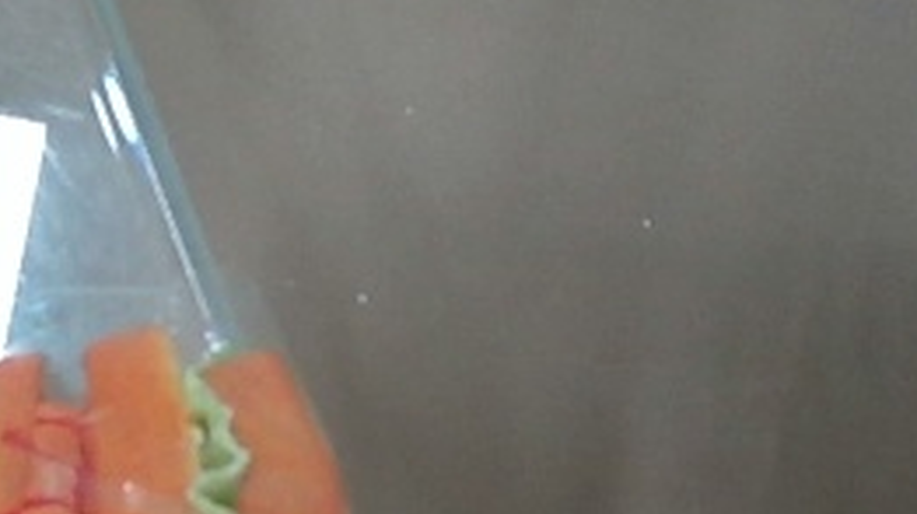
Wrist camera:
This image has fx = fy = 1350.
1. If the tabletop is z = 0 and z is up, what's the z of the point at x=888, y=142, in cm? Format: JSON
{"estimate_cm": 0.0}
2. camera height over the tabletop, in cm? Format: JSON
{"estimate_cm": 33.8}
